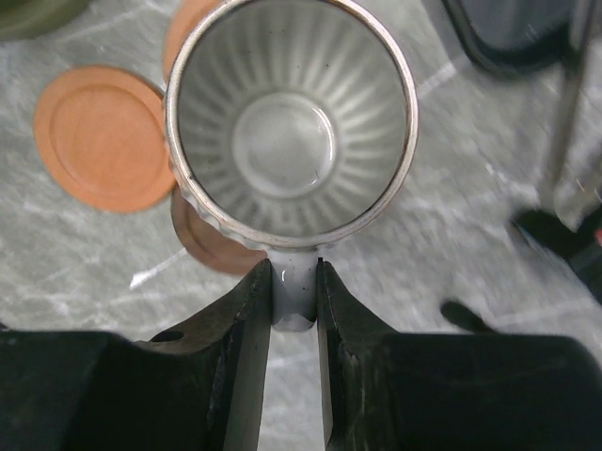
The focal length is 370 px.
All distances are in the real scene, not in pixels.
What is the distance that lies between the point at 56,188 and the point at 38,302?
0.316 ft

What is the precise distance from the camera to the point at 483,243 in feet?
0.858

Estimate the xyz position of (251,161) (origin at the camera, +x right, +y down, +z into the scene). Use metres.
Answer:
(-0.023, -0.025, 0.149)

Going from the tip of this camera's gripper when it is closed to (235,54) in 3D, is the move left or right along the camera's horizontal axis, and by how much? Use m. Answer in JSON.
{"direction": "left", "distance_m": 0.021}

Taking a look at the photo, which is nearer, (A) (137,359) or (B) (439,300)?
(A) (137,359)

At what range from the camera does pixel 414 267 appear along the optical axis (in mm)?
268

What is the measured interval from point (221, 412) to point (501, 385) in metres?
0.057

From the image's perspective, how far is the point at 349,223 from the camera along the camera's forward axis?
0.407ft

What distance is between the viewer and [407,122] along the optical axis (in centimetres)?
12.7

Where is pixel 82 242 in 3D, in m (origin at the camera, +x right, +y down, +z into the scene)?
(-0.159, 0.014, 0.258)

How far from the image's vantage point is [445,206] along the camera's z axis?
25.0 cm

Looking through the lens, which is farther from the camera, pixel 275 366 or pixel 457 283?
pixel 275 366

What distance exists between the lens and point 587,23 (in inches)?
8.21

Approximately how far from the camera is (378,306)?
28.0 centimetres

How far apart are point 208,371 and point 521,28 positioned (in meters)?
0.244

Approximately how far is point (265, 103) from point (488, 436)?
5.50 inches

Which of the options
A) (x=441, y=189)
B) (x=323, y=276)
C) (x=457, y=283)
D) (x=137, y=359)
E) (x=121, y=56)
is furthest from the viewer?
(x=457, y=283)

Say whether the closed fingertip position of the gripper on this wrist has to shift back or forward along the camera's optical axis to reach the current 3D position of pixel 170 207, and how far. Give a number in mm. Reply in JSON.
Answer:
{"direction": "forward", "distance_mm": 98}

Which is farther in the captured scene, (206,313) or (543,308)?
(543,308)

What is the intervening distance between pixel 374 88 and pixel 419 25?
4.10 inches

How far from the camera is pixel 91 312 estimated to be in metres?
0.280

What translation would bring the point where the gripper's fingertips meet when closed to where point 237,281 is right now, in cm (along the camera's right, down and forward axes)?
(-4.6, 2.4, 12.2)

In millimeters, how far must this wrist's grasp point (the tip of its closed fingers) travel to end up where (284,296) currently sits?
16

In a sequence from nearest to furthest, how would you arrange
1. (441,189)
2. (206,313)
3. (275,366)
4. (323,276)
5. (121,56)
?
(206,313)
(323,276)
(121,56)
(441,189)
(275,366)

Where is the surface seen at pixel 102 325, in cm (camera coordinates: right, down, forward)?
(-16.0, 7.9, 28.5)

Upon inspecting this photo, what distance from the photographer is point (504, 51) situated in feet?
0.696

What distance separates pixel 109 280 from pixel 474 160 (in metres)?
0.268
